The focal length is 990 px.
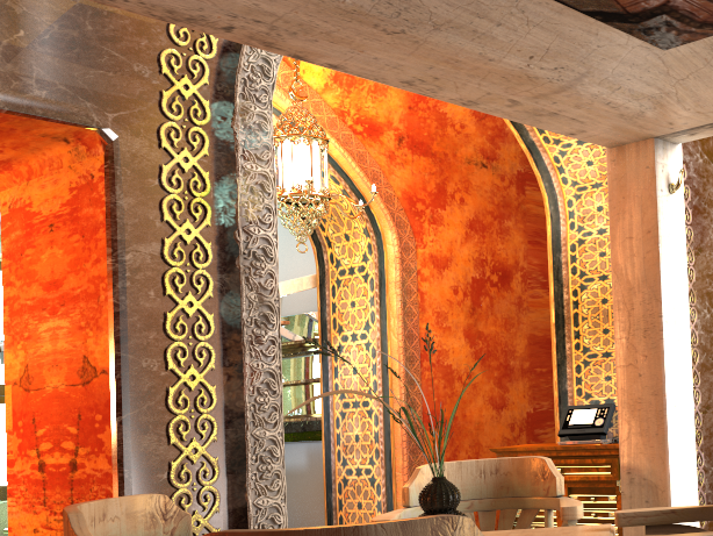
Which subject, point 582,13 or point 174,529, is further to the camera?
point 174,529

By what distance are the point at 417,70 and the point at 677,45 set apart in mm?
868

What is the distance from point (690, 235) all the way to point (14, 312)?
5.03m

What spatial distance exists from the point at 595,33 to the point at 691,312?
17.2 ft

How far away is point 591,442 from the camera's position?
7.68 meters

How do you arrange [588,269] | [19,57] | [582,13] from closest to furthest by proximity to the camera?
1. [582,13]
2. [19,57]
3. [588,269]

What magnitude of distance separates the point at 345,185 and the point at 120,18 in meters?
5.22

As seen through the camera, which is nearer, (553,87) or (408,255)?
(553,87)

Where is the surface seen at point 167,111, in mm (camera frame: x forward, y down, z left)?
(5127, -716, 849)

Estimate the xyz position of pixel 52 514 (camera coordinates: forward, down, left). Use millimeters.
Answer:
(5181, 1186, 1384)

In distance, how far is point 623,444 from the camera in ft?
13.2

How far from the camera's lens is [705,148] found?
833 centimetres

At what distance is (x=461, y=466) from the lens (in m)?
4.07

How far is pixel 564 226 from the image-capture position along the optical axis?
27.7 ft

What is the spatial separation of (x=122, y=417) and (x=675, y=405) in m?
2.45

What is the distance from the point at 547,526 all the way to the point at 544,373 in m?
7.67

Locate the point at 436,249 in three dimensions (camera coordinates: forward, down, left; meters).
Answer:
(10.58, -0.20, -0.81)

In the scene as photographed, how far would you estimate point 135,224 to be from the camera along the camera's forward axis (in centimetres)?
496

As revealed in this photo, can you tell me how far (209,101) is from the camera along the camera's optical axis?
17.4 feet

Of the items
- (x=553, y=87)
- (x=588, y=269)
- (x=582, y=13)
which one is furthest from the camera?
(x=588, y=269)

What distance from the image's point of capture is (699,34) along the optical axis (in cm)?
315

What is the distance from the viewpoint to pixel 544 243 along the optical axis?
38.4 feet

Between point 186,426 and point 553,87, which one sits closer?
point 553,87
